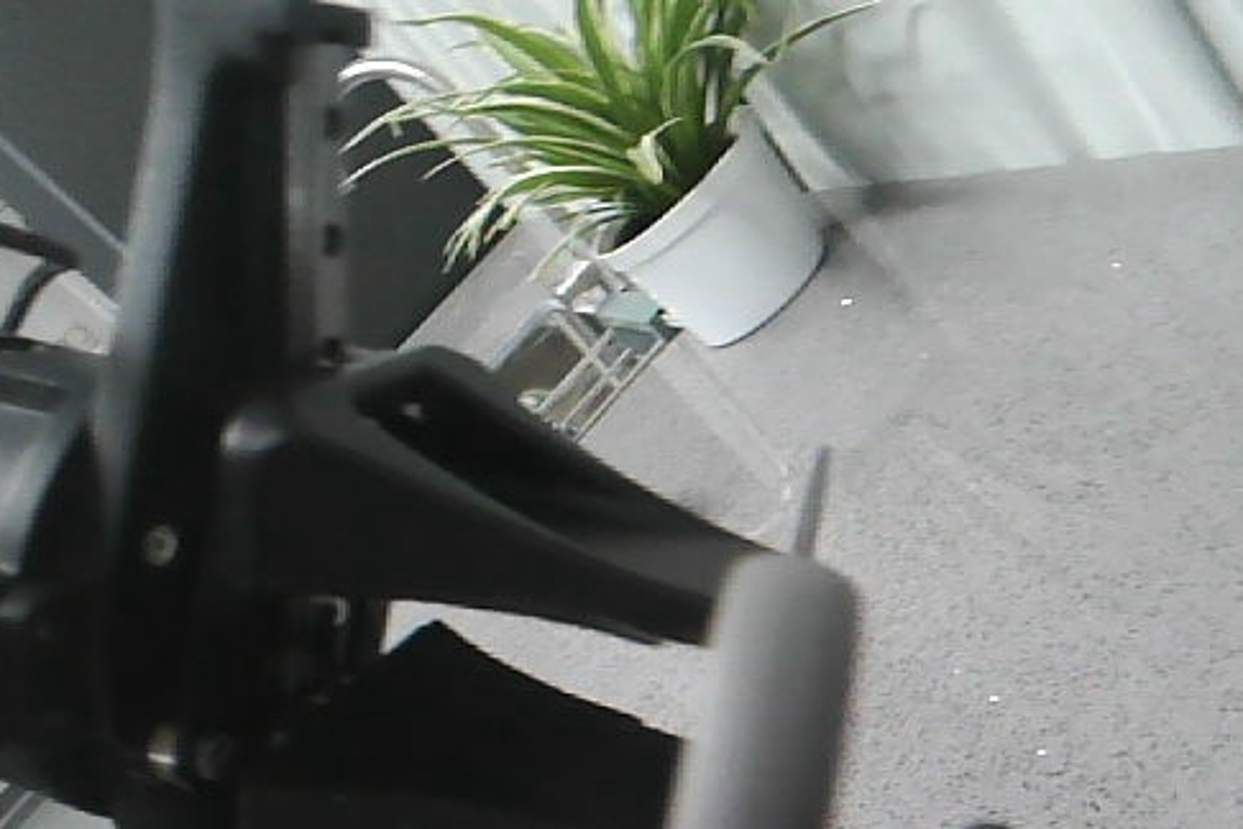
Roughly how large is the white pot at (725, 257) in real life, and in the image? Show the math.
Actual size ≈ 15.1 cm
Edge pixels: (665, 307), (794, 183)
Size in the image = sqrt((794 - 665)^2 + (307 - 183)^2) = 179 px
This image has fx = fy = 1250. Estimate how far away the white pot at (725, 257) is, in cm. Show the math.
Depth = focal length * actual size / size in the image = 1250 * 15.1 / 179 = 105.4 cm
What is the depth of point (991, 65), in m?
0.868
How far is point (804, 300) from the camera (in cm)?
108.5
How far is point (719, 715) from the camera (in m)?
0.092
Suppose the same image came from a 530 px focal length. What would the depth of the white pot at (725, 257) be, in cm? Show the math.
Depth = focal length * actual size / size in the image = 530 * 15.1 / 179 = 44.7 cm
